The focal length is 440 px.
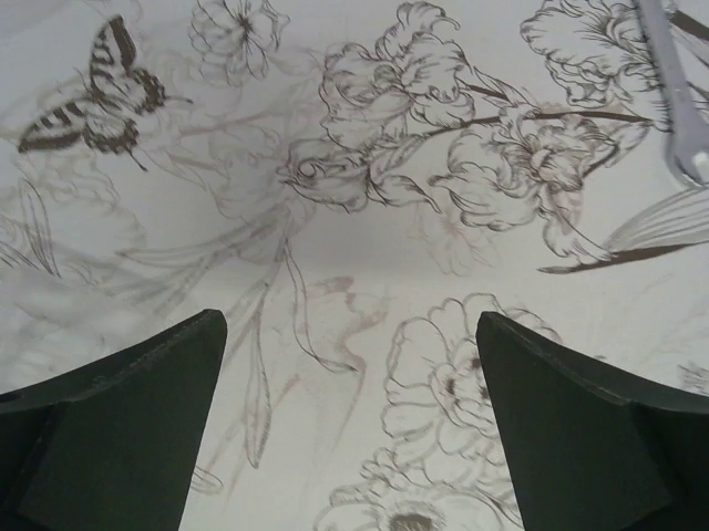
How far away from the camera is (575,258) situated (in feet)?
0.833

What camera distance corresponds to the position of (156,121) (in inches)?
9.34

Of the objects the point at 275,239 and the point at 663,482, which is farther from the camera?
the point at 275,239

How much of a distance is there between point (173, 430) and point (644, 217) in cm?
27.8

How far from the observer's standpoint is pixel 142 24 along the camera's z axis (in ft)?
0.792

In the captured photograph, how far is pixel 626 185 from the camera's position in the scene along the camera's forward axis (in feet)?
0.858

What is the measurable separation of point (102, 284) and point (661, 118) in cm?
34.3

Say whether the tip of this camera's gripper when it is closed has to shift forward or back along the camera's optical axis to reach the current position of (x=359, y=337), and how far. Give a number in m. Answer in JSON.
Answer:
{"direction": "forward", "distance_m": 0.087}

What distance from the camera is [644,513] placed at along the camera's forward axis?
0.223 feet

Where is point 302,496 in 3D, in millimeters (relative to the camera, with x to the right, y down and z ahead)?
(-27, 120, 226)

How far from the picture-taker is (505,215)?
9.91 inches

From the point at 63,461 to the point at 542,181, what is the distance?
0.258 metres

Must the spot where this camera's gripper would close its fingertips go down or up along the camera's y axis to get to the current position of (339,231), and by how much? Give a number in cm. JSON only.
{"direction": "up", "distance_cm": 3.8}

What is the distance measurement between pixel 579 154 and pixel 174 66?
242mm

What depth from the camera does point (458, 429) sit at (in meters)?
0.237

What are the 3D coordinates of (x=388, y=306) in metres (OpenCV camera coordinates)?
(0.018, 0.022, 0.240)

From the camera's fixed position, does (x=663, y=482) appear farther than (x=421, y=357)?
No

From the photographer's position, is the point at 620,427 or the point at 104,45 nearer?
the point at 620,427

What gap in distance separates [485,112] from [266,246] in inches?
5.94

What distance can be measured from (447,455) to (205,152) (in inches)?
8.37

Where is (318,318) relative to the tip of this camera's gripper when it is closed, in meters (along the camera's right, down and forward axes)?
(-0.014, 0.010, 0.086)

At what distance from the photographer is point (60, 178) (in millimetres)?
229

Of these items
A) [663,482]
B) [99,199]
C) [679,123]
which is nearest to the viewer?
[663,482]

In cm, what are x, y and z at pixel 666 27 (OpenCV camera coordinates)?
(19.7, -15.2, 27.2)

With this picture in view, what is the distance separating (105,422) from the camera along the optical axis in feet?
0.261

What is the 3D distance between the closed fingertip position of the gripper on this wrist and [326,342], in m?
0.089

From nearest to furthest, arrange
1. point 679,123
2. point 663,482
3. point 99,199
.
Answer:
point 663,482
point 99,199
point 679,123
